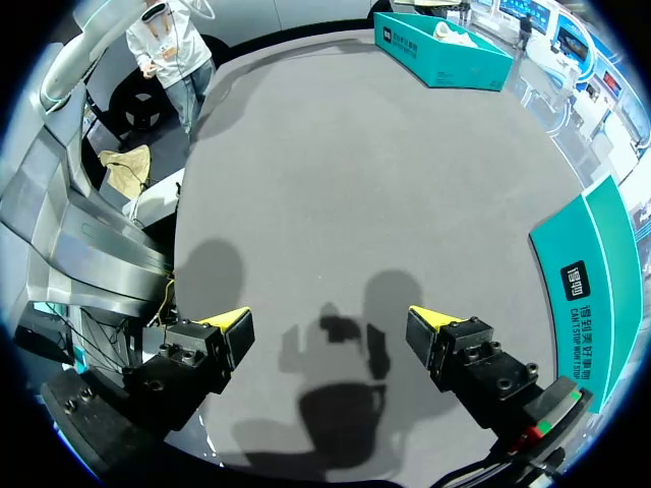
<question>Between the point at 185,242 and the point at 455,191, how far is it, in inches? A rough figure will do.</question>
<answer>18</answer>
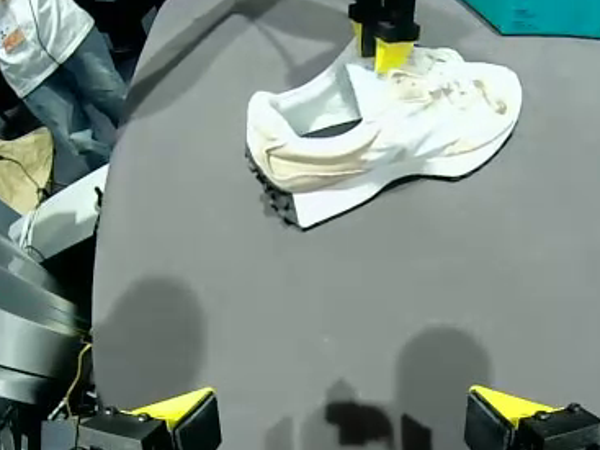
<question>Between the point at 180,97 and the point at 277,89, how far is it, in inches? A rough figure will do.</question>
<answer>6</answer>
